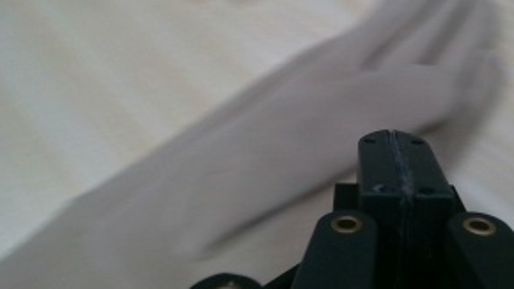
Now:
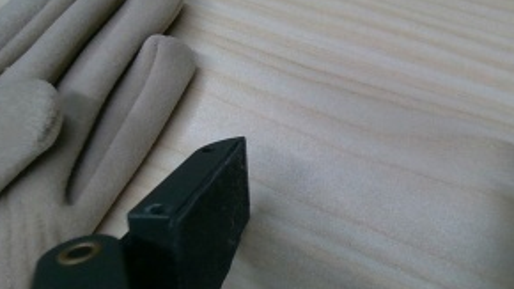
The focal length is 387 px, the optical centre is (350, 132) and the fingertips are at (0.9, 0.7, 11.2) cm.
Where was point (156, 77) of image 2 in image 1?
[490, 80]
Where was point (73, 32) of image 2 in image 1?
[436, 34]
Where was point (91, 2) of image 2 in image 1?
[449, 15]
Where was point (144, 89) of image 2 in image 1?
[484, 86]
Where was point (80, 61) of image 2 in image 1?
[443, 57]
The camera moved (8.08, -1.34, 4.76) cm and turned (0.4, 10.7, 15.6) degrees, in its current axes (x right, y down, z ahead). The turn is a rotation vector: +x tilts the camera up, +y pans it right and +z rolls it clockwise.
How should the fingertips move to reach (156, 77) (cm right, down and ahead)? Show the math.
Same point in image 1: (490, 80)
Lens distortion: small
Corrected for the turn = (490, 80) rotated by (-0.4, -10.7, -15.6) degrees = (396, 60)
Disparity in x = 396 - 156 = 240 px
Pixels from centre = 396 - 350 = 46 px
Depth = (focal length * move right - pixels from centre * move ahead) / disparity = (387 * 8.08 - 46 * 4.76) / 240 = (3126.96 - 218.96) / 240 = 2908 / 240 = 12.1 cm
Right of the camera = (x - centre x) * depth / focal length = (156 - 350) * 12.1 / 387 = -6.1 cm
Down from the camera = (y - centre y) * depth / focal length = (77 - 132) * 12.1 / 387 = -1.7 cm
From the fingertips = (right, down, depth) - fingertips = (-6.1, -1.7, 12.1) - (0.9, 0.7, 11.2) = (-7.0, -2.4, 0.9) cm
Between the fingers? no
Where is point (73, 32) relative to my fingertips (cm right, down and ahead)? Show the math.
Same point in image 1: (436, 34)
Lens distortion: small
Corrected for the turn = (436, 34) rotated by (-0.4, -10.7, -15.6) degrees = (335, 29)
Disparity in x = 335 - 73 = 262 px
Pixels from centre = 335 - 350 = -15 px
Depth = (focal length * move right - pixels from centre * move ahead) / disparity = (387 * 8.08 - (-15) * 4.76) / 262 = (3126.96 - (-71.4)) / 262 = 3198.36 / 262 = 12.2 cm
Right of the camera = (x - centre x) * depth / focal length = (73 - 350) * 12.2 / 387 = -8.7 cm
Down from the camera = (y - centre y) * depth / focal length = (32 - 132) * 12.2 / 387 = -3.2 cm
From the fingertips = (right, down, depth) - fingertips = (-8.7, -3.2, 12.2) - (0.9, 0.7, 11.2) = (-9.6, -3.9, 1.0) cm
Between the fingers? no
